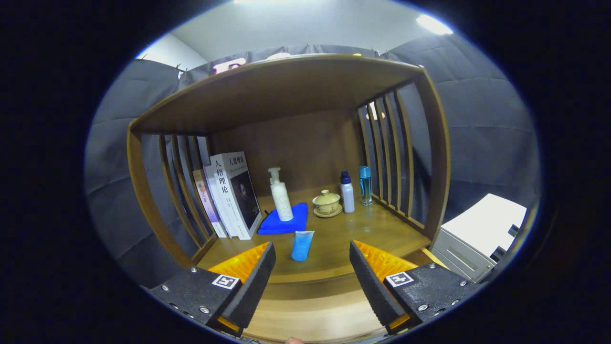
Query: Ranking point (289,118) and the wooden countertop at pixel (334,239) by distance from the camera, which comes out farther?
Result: point (289,118)
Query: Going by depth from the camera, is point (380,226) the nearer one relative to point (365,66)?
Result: no
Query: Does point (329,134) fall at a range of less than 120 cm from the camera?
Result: yes
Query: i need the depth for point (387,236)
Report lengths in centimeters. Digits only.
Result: 29.8
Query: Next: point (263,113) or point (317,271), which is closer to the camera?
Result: point (317,271)
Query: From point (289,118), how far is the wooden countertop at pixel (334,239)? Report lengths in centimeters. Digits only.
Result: 43.0
